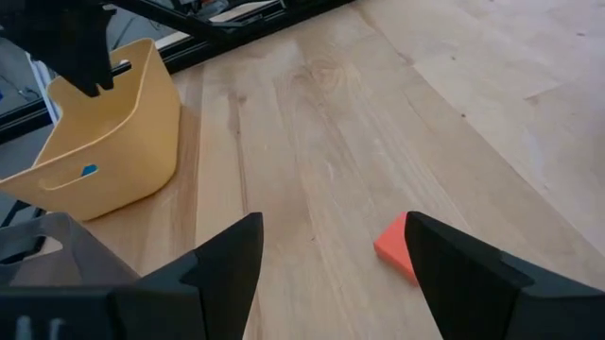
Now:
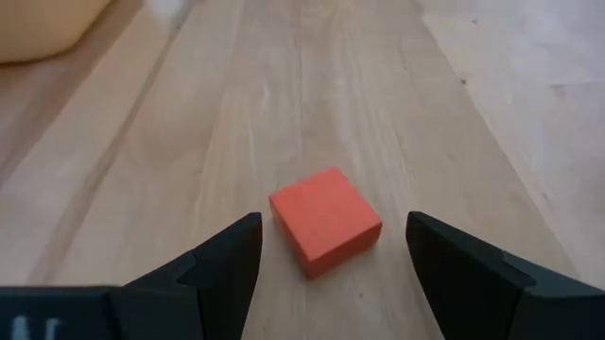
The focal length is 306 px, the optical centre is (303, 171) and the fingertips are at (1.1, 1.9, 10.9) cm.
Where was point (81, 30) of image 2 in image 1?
[175, 158]
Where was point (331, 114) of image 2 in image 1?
[382, 169]
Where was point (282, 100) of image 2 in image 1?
[343, 169]
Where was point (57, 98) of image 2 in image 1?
[187, 214]
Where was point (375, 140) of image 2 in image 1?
[420, 180]
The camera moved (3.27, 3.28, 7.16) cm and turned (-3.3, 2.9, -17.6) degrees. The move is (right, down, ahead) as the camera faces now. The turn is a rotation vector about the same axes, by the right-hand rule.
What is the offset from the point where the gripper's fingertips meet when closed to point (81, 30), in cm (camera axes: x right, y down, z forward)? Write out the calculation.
Match in image 1: (175, 158)
Lens distortion: small
Corrected for the turn = (175, 158) rotated by (3.3, -2.9, 17.6) degrees = (169, 98)
Parallax in x = 169 - 81 = 88 px
Pixels from centre = 169 - 303 = -134 px
Depth = (focal length × move right - pixels from centre × move ahead) / parallax = (306 × 3.27 - (-134) × 7.16) / 88 = (1000.62 - (-959.44)) / 88 = 1960.06 / 88 = 22.3 cm
Right of the camera ≈ -16.4 cm
Down from the camera ≈ -10.4 cm
Offset = (right, down, depth) - fingertips = (-16.4, -10.4, 22.3) - (1.1, 1.9, 10.9) = (-17.5, -12.3, 11.4) cm
Would the fingertips close on that exact spot? no
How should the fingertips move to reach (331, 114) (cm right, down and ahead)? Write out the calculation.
Match in image 1: (382, 169)
Lens distortion: small
Corrected for the turn = (382, 169) rotated by (3.3, -2.9, 17.6) degrees = (366, 173)
Parallax in y = 173 - 114 = 59 px
Pixels from centre = 173 - 171 = 2 px
Depth = (focal length × move down - pixels from centre × move ahead) / parallax = (306 × 3.28 - 2 × 7.16) / 59 = (1003.68 - 14.32) / 59 = 989.36 / 59 = 16.8 cm
Right of the camera = (x - centre x) × depth / focal length = (331 - 303) × 16.8 / 306 = 1.5 cm
Down from the camera = (y - centre y) × depth / focal length = (114 - 171) × 16.8 / 306 = -3.1 cm
Offset = (right, down, depth) - fingertips = (1.5, -3.1, 16.8) - (1.1, 1.9, 10.9) = (0.4, -5.0, 5.9) cm
Would the fingertips close on that exact spot? no
